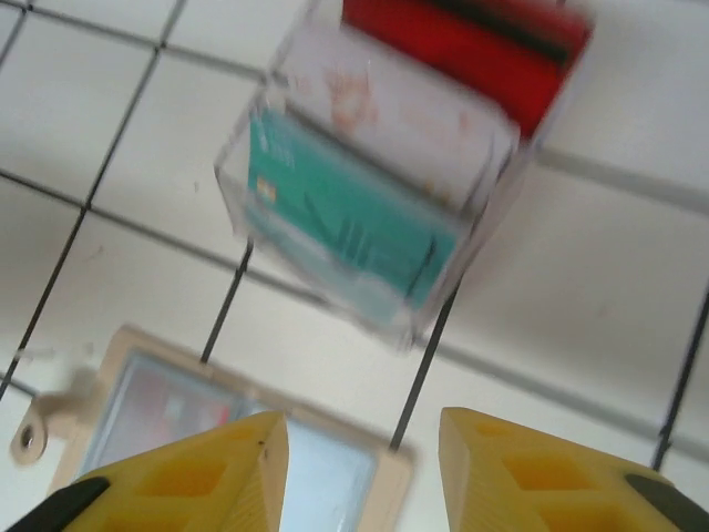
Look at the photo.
[INFO] sideways move to the tile @ (70, 80): Left: 16.8 centimeters.
[INFO] lens-to-tile @ (70, 80) distance: 25.3 centimeters.
[INFO] tool-frame up/down offset to the tile @ (70, 80): Up: 5.9 centimeters.
